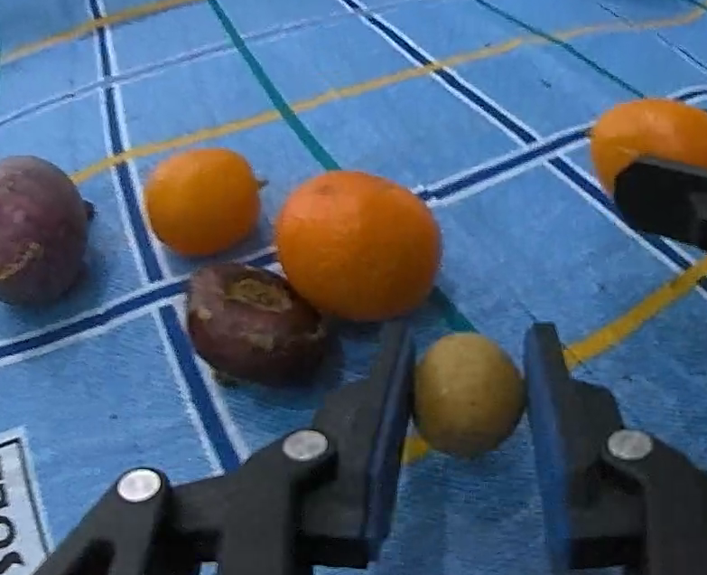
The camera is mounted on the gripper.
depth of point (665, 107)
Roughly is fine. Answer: About 12 centimetres
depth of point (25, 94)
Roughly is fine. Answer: About 27 centimetres
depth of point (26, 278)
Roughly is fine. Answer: About 15 centimetres
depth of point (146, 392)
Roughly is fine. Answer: About 15 centimetres
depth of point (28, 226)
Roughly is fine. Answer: About 15 centimetres
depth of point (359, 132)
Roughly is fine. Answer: About 22 centimetres
